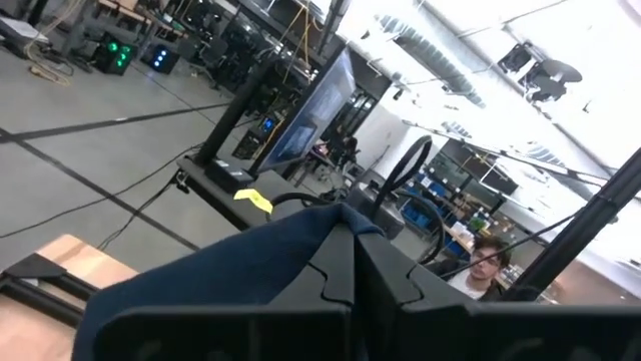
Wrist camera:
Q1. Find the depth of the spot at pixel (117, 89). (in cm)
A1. The spot at pixel (117, 89) lies at roughly 369.1 centimetres from the camera.

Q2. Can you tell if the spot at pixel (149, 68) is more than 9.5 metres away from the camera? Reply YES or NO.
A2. NO

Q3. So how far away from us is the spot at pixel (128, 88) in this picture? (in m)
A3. Looking through the camera, the spot at pixel (128, 88) is about 3.912 metres away.

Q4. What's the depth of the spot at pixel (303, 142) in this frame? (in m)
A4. The z-distance from the camera to the spot at pixel (303, 142) is 1.225 metres.

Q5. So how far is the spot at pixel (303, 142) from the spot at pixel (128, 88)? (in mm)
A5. In the real scene, the spot at pixel (303, 142) and the spot at pixel (128, 88) are separated by 3671 millimetres, point to point.

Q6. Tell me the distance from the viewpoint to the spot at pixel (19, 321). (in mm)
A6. In this image, the depth of the spot at pixel (19, 321) is roughly 491 millimetres.

